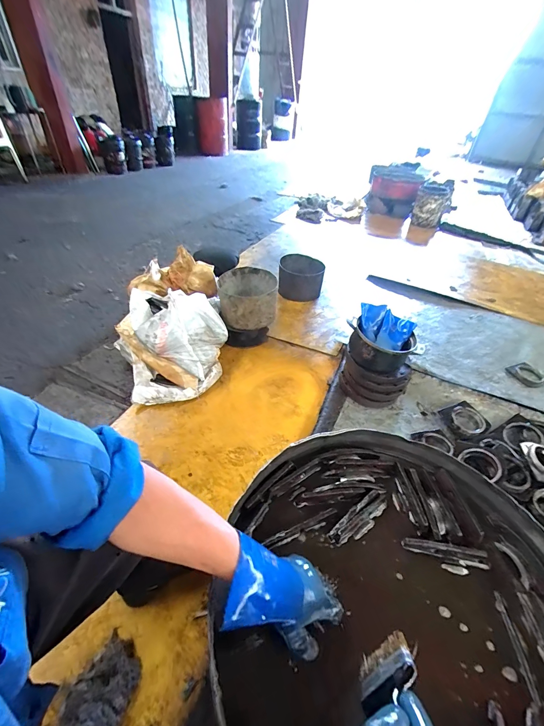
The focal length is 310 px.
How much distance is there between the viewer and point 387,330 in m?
1.227

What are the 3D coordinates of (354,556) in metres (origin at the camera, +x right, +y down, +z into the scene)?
(0.149, 0.350, 0.567)

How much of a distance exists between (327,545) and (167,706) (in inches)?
19.60

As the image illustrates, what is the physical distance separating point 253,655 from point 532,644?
1.431 feet

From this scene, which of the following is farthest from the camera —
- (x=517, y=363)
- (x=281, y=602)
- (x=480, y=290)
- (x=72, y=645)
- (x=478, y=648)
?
(x=480, y=290)

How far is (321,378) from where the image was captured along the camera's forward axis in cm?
141.9

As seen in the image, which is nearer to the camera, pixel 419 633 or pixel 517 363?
pixel 419 633

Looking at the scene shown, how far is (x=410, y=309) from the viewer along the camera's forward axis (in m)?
1.974

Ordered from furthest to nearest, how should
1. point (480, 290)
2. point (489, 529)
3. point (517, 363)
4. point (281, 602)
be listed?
point (480, 290) → point (517, 363) → point (489, 529) → point (281, 602)

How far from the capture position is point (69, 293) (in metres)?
1.639

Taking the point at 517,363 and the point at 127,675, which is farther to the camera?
the point at 517,363

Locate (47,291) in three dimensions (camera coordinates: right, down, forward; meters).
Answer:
(-1.182, -0.379, 1.647)

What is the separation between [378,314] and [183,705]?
1.242 m

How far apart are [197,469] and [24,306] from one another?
123.1 cm

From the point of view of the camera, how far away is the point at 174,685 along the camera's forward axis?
26.26 inches

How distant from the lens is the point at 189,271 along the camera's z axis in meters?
1.467

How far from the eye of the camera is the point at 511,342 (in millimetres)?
1743

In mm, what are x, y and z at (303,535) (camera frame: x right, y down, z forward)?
(58, 316, 574)

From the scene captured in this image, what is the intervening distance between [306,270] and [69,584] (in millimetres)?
1752

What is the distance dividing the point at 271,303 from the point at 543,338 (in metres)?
1.589

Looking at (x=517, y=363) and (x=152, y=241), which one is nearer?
(x=517, y=363)

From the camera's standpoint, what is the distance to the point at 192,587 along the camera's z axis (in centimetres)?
78.8

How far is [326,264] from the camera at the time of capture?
2.430 m
